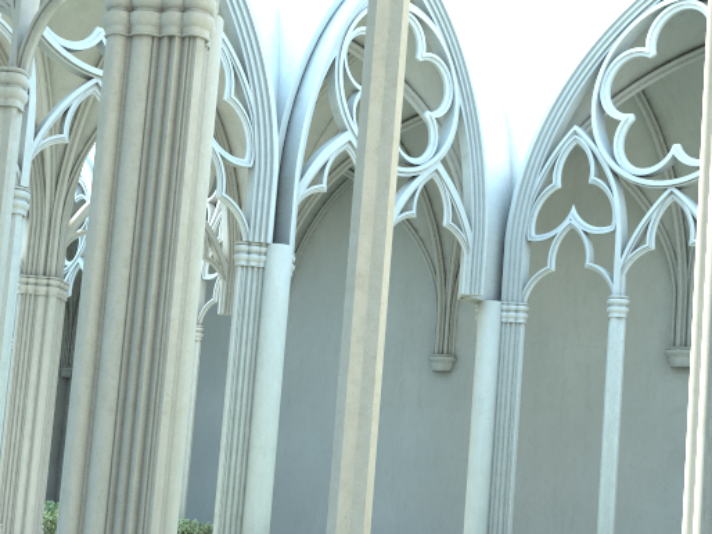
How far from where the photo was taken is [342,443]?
4.81 m

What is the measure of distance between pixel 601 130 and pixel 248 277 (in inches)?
194

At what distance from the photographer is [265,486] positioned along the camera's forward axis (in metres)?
12.2

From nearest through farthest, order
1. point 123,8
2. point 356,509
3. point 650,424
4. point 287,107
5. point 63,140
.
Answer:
point 356,509 → point 123,8 → point 63,140 → point 287,107 → point 650,424

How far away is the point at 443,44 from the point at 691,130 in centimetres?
474

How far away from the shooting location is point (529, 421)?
65.8ft

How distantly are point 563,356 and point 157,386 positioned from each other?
14609 mm

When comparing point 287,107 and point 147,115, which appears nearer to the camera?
point 147,115

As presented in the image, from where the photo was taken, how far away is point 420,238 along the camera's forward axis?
2195 cm

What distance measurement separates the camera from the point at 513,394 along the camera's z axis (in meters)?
15.1

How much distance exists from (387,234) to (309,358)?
19251 mm

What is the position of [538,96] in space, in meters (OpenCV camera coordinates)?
(2.42, -2.28, 17.01)

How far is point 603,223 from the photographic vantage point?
1976cm

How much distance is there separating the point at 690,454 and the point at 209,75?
11.7 feet

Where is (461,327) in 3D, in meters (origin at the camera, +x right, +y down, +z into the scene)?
(1.81, 1.05, 21.43)

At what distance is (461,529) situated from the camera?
67.6 ft

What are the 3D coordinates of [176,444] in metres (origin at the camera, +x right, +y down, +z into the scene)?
(-0.90, 0.90, 6.12)

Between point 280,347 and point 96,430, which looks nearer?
point 96,430

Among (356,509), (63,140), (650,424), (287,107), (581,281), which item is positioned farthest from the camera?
(581,281)

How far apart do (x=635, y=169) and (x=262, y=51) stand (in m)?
4.59

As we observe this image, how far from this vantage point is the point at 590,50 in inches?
594

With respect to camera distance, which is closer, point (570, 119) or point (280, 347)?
point (280, 347)

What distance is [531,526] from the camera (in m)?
19.6
